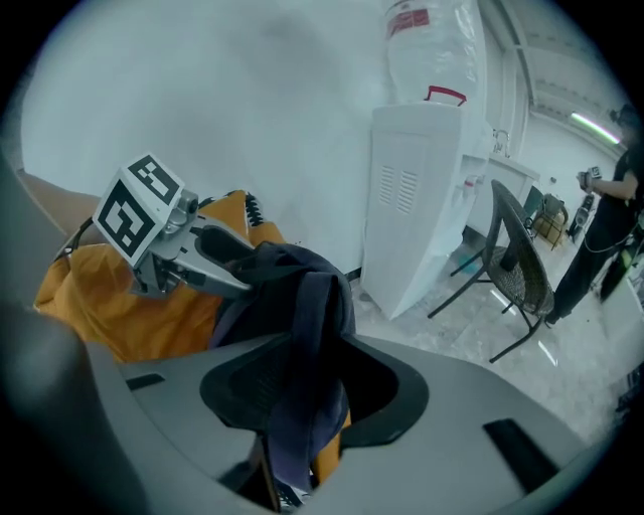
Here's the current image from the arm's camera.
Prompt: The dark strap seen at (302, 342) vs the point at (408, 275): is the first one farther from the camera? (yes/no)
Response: No.

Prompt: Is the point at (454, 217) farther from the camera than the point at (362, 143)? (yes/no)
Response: No.

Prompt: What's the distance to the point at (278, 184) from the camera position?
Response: 42.4 cm.

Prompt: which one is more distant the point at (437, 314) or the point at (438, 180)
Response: The point at (437, 314).

